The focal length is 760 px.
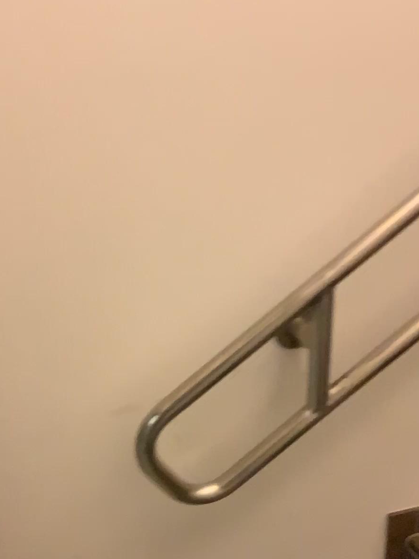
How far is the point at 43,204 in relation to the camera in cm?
103

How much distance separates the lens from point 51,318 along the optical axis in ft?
3.55

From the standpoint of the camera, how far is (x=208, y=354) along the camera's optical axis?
1.19 m

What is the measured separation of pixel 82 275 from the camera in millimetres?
1079

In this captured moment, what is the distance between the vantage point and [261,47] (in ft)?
3.49

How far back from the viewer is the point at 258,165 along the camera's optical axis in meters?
1.12

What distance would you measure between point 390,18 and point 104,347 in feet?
2.02

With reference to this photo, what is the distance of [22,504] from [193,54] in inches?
28.1

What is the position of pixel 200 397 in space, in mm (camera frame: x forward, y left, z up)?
(1211, 13, -187)

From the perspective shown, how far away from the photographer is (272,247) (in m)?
1.17

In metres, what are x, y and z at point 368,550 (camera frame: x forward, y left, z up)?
(1.46, -0.31, -0.52)

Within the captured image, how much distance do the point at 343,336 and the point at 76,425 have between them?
0.45 m

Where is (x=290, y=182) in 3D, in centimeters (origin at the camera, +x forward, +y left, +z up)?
(115, -12, 14)

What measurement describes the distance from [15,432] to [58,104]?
487 mm

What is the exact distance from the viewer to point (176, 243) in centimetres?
111

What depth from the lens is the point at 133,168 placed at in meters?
1.05
